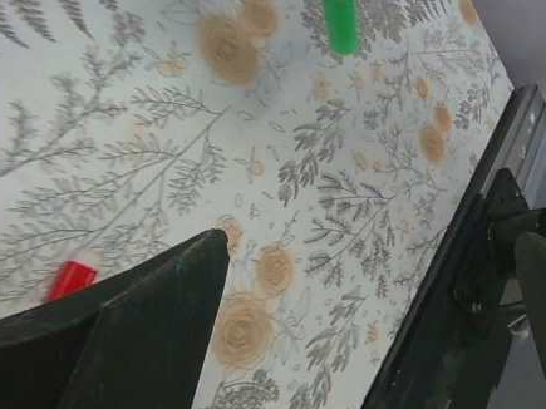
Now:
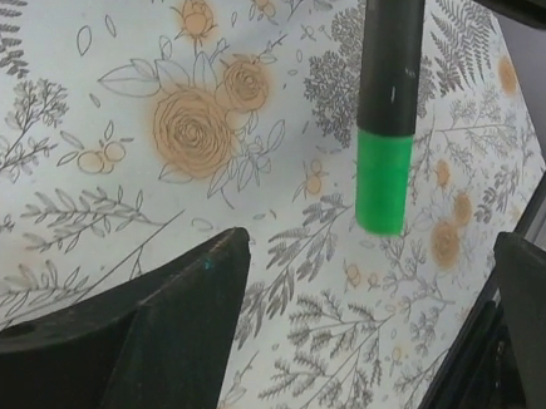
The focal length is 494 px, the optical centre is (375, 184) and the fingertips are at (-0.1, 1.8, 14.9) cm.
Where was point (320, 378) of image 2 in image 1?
[347, 235]
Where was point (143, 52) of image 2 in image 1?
out of view
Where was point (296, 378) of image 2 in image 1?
[330, 232]
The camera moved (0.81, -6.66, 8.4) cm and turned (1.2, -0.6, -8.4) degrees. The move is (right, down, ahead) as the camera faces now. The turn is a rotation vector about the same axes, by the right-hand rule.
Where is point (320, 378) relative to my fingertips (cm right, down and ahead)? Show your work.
Same point in image 1: (347, 235)
Lens distortion: small
Without the rotation = (347, 235) rotated by (-1.2, 0.6, 8.4) degrees = (344, 241)
Parallax in y = 241 - 378 = -137 px
Pixels from centre = 241 - 184 = 57 px
Depth = (focal length × move down - pixels from centre × move ahead) / parallax = (494 × (-6.66) - 57 × 8.4) / (-137) = (-3290.04 - 478.8) / (-137) = -3768.84 / (-137) = 27.5 cm
Right of the camera = (x - centre x) × depth / focal length = (320 - 375) × 27.5 / 494 = -3.1 cm
Down from the camera = (y - centre y) × depth / focal length = (378 - 184) × 27.5 / 494 = 10.8 cm
From the fingertips = (right, down, depth) - fingertips = (-3.1, 10.8, 27.5) - (-0.1, 1.8, 14.9) = (-3.0, 9.0, 12.6) cm
If I closed now, would that point be between the fingertips? no
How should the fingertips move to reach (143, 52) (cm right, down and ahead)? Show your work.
Same point in image 1: out of view, so can't triangulate
Depth ≈ 21.4 cm
Right of the camera = (x - centre x) × depth / focal length = (143 - 375) × 21.4 / 494 = -10.1 cm
Down from the camera = (y - centre y) × depth / focal length = (52 - 184) × 21.4 / 494 = -5.7 cm
From the fingertips = (right, down, depth) - fingertips = (-10.1, -5.7, 21.4) - (-0.1, 1.8, 14.9) = (-10.0, -7.5, 6.5) cm
If I closed now, would that point be between the fingertips? no
